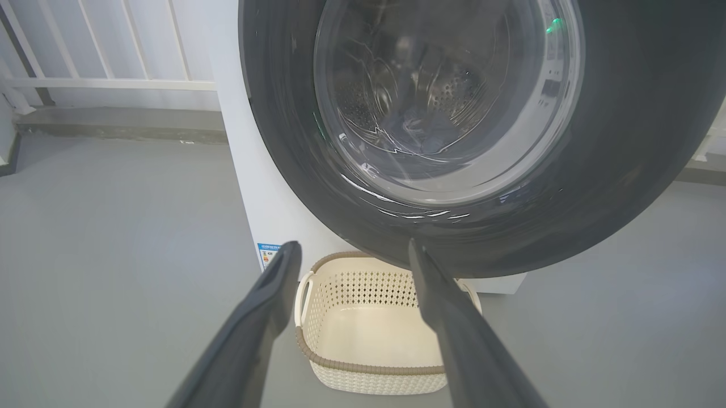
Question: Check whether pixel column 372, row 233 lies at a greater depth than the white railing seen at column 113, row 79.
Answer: No

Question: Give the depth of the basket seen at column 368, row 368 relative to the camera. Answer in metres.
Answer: That's 0.363 m.

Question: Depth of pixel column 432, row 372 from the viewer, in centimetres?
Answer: Maybe 36.5 cm.

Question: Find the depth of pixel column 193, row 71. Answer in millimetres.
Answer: About 996 mm from the camera.

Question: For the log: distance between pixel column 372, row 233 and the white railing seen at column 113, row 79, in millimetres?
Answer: Somewhere around 1245 mm.

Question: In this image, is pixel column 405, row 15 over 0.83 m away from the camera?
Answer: No

